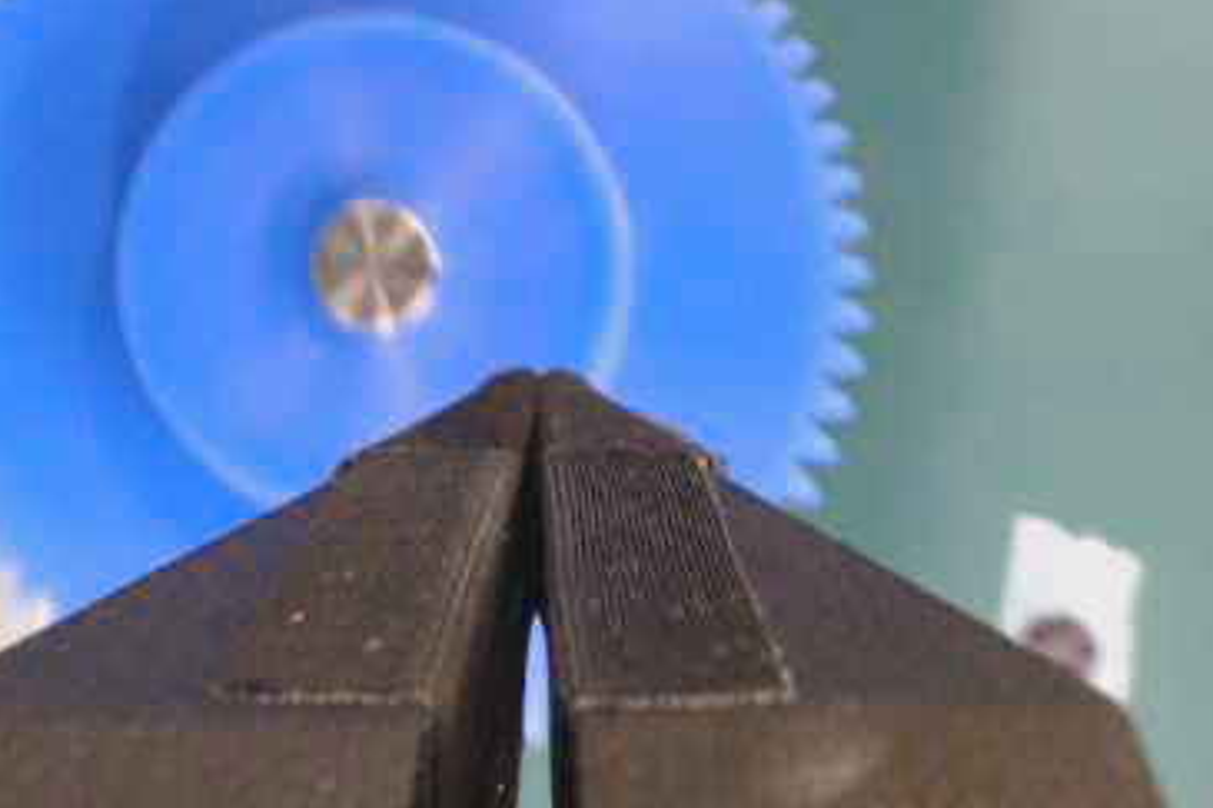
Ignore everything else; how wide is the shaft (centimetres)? 1.2 centimetres
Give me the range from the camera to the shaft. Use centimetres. 20.3 centimetres
